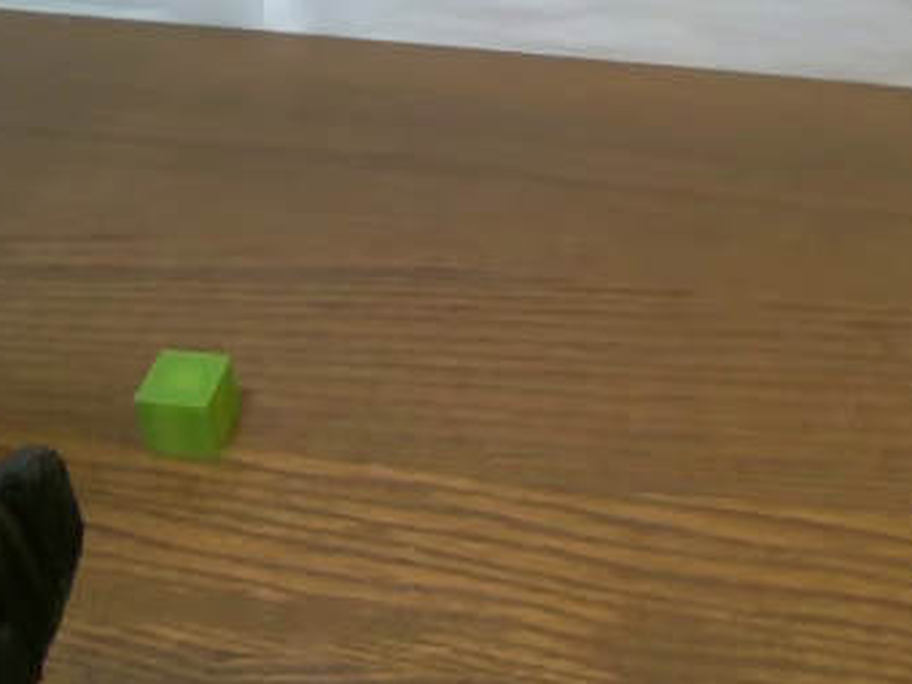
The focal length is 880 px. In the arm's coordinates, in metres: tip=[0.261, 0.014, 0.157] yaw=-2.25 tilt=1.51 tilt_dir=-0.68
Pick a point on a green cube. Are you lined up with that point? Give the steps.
Green cube: at (186, 397)
Going straight down, the gripper lands: below the picture
Gap right in the picture: about -0.106 m
Gap up in the picture: about 0.162 m
Picture right, in the arm's axes = (cos(yaw), sin(yaw)) = (cos(-2.25), sin(-2.25)) = (-0.628, -0.778)
Picture up, in the arm's axes = (-sin(yaw), cos(yaw)) = (0.778, -0.628)
Move = gap right * picture right + gap up * picture up = -0.106 * (-0.628, -0.778) + 0.162 * (0.778, -0.628) = (0.193, -0.019) m
Goal = tip + move = (0.261, 0.014) + (0.193, -0.019) = (0.454, -0.005) m
Length of the move = sqrt(0.193^2 + (-0.019)^2) = 0.194 m
Lined up (within 0.02 m)? 0.194 >= 0.02, so no
